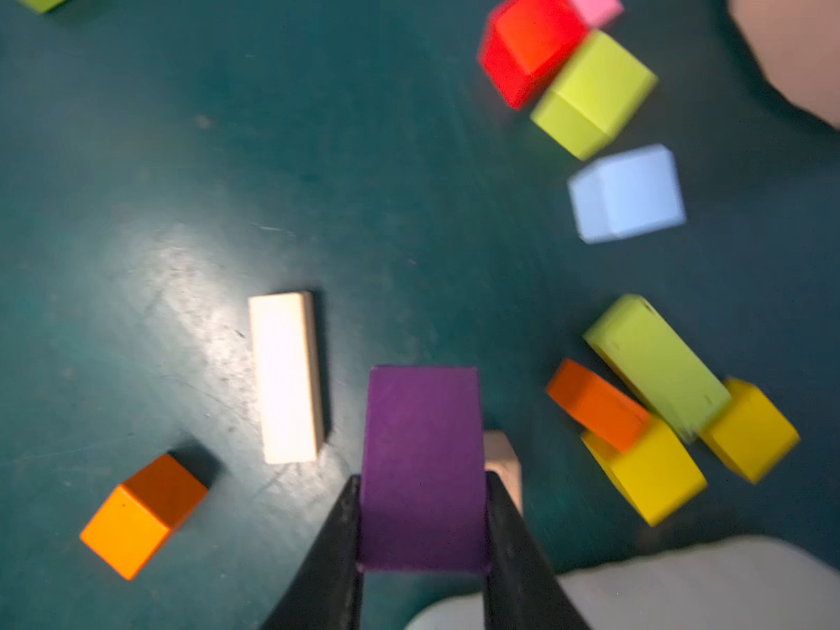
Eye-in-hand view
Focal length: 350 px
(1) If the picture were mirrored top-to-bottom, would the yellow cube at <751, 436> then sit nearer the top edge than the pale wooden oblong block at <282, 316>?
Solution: yes
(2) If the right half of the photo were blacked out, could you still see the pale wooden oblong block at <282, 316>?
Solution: yes
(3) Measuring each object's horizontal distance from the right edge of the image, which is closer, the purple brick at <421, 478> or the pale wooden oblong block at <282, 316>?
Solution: the purple brick
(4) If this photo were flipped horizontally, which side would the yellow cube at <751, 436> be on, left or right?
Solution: left
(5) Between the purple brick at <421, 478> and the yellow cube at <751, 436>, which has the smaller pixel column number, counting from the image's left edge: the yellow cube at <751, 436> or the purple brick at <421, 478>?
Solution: the purple brick
